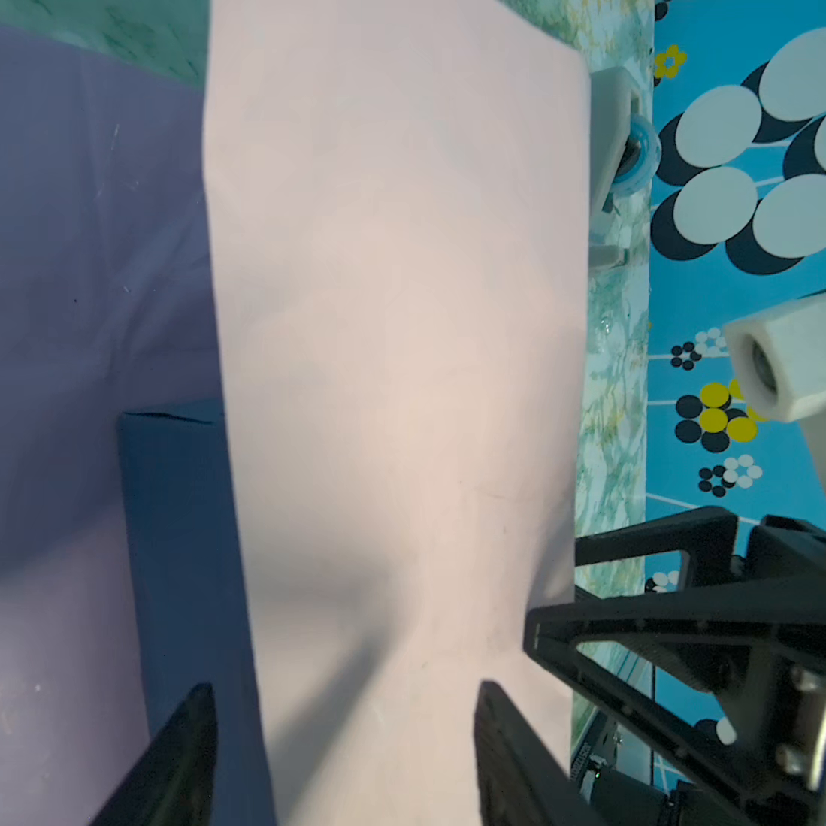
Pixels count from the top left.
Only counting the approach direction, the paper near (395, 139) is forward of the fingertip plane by 0.031 m.
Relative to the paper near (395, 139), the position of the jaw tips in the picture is lower.
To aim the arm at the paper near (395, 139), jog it 0.009 m to the right and 0.089 m up.
